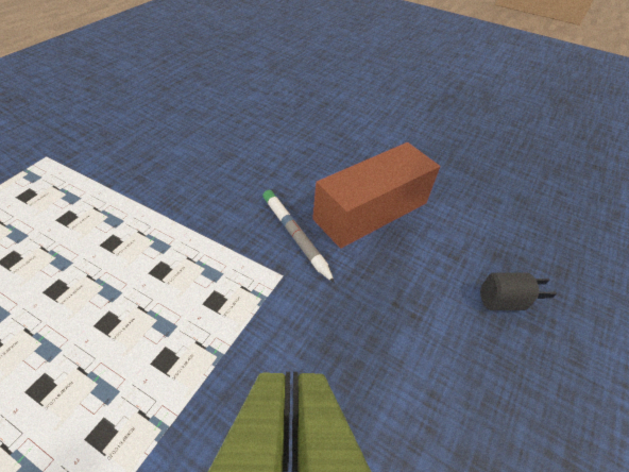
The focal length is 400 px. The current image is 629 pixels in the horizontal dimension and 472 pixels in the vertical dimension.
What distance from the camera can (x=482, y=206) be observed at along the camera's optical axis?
412 mm

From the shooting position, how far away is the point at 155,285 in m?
0.33

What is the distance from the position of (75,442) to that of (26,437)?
0.03 meters

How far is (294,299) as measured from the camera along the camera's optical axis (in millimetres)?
326

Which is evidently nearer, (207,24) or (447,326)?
(447,326)

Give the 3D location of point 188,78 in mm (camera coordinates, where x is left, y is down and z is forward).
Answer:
(173, -216, 547)

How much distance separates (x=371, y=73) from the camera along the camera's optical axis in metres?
0.58

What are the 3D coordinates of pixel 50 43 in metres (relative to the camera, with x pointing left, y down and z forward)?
(0.398, -0.290, 0.592)

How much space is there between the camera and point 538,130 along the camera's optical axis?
51.0 cm

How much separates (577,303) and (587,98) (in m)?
0.37

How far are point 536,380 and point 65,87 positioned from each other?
60.7 cm

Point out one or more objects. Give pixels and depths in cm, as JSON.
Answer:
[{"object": "pen", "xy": [298, 235], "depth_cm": 35.8}, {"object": "block", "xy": [373, 192], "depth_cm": 34.5}, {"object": "plug", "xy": [512, 290], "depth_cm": 30.9}]

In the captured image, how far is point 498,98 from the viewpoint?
0.56 m

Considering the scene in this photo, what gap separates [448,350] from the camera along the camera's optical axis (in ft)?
1.00

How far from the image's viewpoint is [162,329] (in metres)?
0.30

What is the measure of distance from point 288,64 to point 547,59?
40.8 centimetres

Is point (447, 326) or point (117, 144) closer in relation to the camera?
point (447, 326)
